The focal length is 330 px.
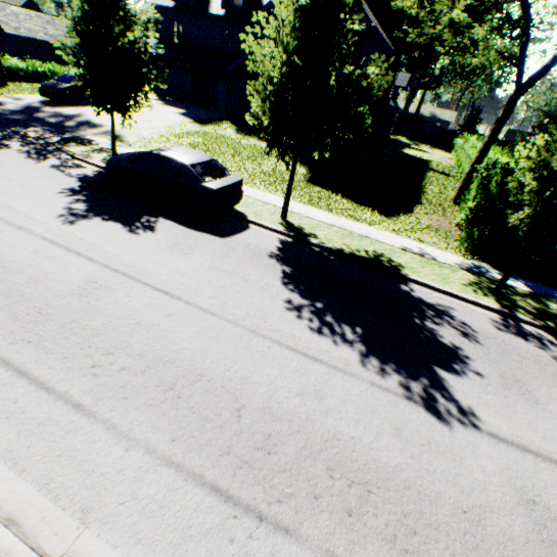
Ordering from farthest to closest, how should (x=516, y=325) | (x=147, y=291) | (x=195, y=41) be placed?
(x=195, y=41) > (x=516, y=325) > (x=147, y=291)

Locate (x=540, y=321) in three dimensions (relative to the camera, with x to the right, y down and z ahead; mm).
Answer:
(6909, 1131, 8629)

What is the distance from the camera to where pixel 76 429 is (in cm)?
408

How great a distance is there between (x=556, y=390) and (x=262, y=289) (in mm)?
6296

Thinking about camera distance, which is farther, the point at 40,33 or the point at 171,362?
the point at 40,33

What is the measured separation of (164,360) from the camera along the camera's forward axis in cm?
526

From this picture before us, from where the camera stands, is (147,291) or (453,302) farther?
(453,302)

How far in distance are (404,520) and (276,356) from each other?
9.43 feet

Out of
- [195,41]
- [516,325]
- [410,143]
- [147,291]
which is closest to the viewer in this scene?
[147,291]

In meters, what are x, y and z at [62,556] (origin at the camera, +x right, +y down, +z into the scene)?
(-2.01, 2.59, 3.08)

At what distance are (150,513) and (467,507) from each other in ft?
12.6

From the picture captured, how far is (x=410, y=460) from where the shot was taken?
4.58 metres

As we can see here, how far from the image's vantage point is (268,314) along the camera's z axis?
6.82 metres

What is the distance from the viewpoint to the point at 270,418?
4.72 meters

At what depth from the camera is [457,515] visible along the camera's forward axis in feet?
13.3

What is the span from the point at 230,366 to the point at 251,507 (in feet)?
6.90

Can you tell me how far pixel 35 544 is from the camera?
10.2 ft

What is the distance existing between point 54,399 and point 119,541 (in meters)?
2.05

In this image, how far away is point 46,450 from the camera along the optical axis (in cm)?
382

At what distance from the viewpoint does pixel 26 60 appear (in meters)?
31.2

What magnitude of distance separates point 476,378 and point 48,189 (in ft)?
41.1

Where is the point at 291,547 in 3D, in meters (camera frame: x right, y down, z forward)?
(0.14, 2.83, 3.47)

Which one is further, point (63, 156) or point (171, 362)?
point (63, 156)
